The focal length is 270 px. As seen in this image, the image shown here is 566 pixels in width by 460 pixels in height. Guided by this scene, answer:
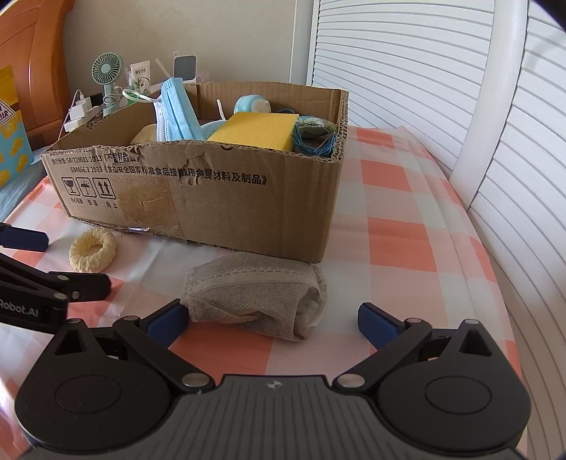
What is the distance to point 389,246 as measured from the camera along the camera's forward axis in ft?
0.620

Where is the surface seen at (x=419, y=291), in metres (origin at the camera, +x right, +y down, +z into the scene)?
(0.098, 0.034, 0.159)

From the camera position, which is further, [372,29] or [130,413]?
[372,29]

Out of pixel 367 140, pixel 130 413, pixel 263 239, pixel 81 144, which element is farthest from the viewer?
pixel 367 140

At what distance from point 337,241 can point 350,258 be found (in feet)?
0.059

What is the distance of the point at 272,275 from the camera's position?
0.138 meters

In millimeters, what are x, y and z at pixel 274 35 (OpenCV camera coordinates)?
(-3, -719, 713)

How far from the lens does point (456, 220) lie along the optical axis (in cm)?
21.7

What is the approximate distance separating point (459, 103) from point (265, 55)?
0.734 m

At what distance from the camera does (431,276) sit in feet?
0.548

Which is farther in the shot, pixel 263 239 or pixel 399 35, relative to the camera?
pixel 399 35

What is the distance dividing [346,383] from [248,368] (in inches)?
3.09

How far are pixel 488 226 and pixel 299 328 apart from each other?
28.0 cm

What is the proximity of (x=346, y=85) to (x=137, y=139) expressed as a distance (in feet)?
1.834

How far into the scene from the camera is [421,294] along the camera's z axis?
15.7cm

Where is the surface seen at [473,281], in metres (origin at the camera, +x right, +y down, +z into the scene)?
(0.155, 0.031, 0.163)

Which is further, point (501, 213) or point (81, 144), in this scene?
point (501, 213)

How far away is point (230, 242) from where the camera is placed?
16.8cm

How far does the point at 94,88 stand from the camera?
0.665m

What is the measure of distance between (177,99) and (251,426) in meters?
0.242

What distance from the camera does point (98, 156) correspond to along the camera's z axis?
142 mm

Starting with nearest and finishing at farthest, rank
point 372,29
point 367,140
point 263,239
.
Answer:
1. point 263,239
2. point 367,140
3. point 372,29

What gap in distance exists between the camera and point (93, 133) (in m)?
0.209
